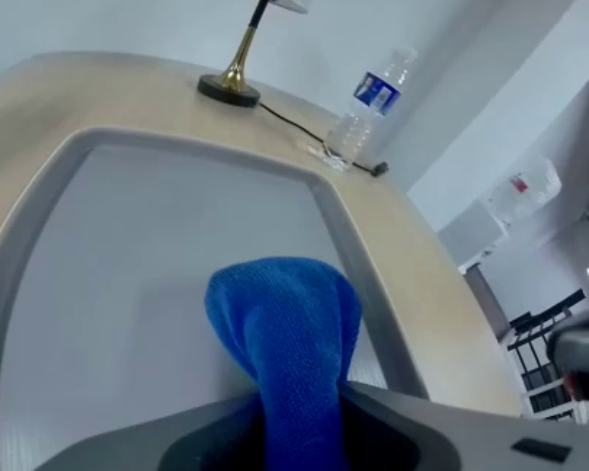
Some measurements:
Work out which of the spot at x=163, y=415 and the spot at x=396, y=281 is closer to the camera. The spot at x=163, y=415
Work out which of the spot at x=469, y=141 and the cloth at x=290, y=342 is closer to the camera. The cloth at x=290, y=342
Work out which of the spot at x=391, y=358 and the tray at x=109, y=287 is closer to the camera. The tray at x=109, y=287
